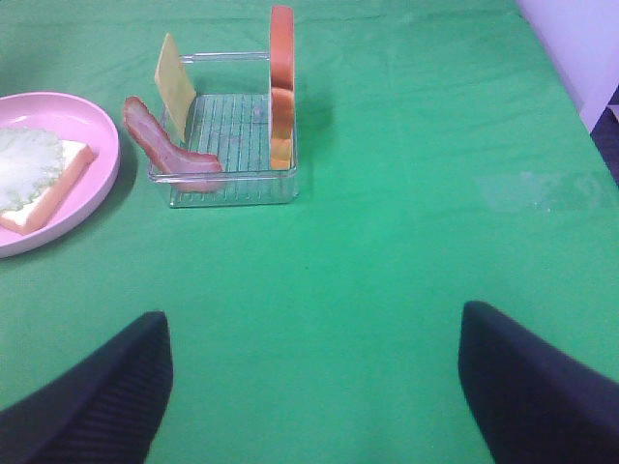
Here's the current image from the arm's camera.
Compared with panning left, does panning the camera right carry less or more chance of the reddish bacon strip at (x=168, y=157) blocking the middle of the view?
Less.
Should a person facing the camera turn left to look at the reddish bacon strip?
No.
